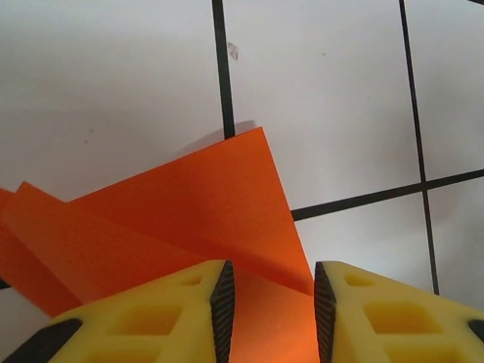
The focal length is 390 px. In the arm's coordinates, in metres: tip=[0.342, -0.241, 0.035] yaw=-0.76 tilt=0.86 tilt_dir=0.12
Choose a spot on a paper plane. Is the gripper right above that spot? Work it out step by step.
Paper plane: pixel (184, 212)
Where the gripper would land: (221, 263)
Gap right in the image ≈ -0.013 m
Gap up in the image ≈ 0.015 m
Image right, in the arm's axes = (cos(yaw), sin(yaw)) = (cos(-0.76), sin(-0.76)) = (0.725, -0.689)
Image up, in the arm's axes = (-sin(yaw), cos(yaw)) = (0.689, 0.725)
Move = gap right × image right + gap up × image up = -0.013 × (0.725, -0.689) + 0.015 × (0.689, 0.725) = (0.001, 0.020) m
Goal = tip + move = (0.342, -0.241) + (0.001, 0.020) = (0.343, -0.221) m
Distance to move = √(0.001² + 0.020²) = 0.02002 m
Lined up (within 0.02 m)? 0.02002 ≥ 0.02, so no
